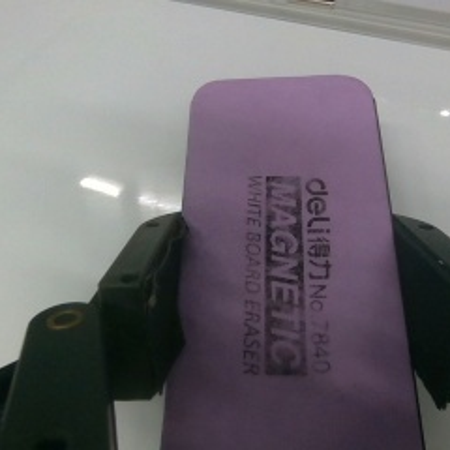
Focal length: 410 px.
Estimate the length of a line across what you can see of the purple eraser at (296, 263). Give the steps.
True size ≈ 4.4 cm
Endpoints: (182, 263), (394, 263)
Apparent size = 394 - 182 = 212 px
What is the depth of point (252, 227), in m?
0.09
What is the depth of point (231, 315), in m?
0.08
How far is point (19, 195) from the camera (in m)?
0.14
